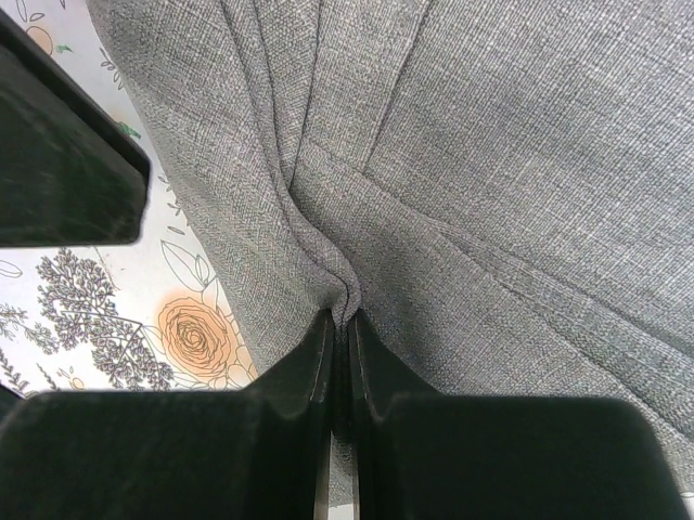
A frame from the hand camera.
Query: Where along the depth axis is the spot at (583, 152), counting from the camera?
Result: 11.4 centimeters
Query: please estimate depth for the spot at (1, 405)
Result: 25.4 centimeters
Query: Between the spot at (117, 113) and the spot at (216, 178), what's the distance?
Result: 6.8 centimeters
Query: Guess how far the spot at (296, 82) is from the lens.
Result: 12.7 centimeters
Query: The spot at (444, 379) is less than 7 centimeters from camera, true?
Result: no
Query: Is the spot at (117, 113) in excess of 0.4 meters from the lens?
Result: no
